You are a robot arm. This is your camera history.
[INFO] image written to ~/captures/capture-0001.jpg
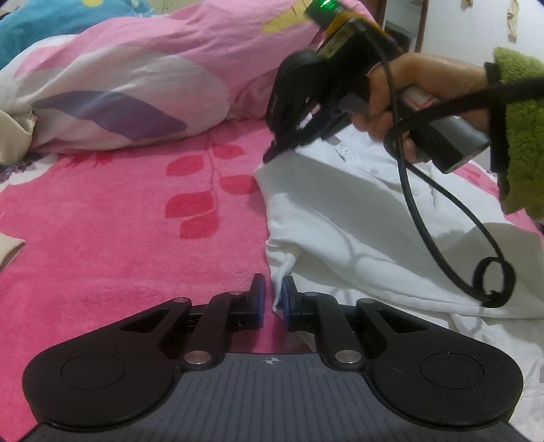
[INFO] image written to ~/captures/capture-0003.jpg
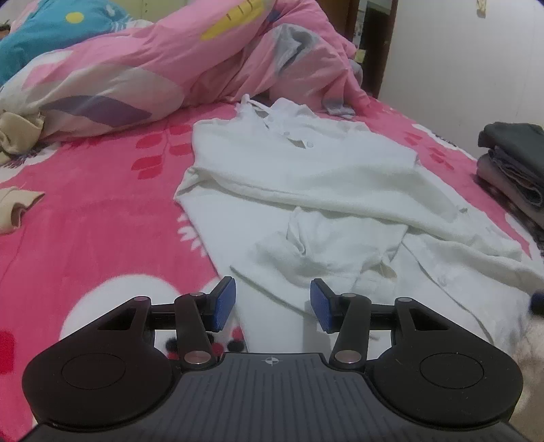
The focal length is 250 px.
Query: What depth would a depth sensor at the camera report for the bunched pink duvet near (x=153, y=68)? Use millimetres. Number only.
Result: 328
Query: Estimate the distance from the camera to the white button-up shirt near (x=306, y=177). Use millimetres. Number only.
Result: 294
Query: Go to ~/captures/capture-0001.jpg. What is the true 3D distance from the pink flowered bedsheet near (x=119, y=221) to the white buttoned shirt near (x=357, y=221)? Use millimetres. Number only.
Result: 196
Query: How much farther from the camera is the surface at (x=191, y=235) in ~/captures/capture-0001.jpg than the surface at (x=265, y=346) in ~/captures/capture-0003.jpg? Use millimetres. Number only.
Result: 42
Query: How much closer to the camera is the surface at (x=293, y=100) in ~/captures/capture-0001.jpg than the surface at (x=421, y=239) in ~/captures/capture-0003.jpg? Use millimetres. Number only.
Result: 30
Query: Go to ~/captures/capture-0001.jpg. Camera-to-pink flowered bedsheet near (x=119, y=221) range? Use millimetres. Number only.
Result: 181
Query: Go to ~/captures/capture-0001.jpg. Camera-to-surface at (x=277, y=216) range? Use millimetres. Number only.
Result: 205
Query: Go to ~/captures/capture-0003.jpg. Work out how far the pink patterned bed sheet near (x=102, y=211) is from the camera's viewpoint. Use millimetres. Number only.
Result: 223
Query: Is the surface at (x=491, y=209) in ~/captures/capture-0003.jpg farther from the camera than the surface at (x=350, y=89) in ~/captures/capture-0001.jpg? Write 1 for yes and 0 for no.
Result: 1
